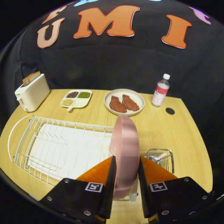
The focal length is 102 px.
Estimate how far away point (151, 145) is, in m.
0.339
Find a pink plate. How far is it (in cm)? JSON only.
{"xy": [124, 146], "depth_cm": 11.4}
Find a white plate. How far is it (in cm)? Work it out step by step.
Pixel: (124, 92)
Edge pixels: (104, 100), (144, 103)
Size in the image = sqrt((144 - 104)^2 + (103 - 100)^2) = 40 px
True size ≈ 18.7 cm
Distance from the camera = focal length * true size / size in the image = 102 * 18.7 / 40 = 47.7 cm
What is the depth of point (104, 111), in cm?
43.3
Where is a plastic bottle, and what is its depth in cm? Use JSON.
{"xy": [161, 90], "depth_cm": 41.5}
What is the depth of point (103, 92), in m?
0.532
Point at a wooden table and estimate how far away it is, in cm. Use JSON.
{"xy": [179, 137], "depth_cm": 37.0}
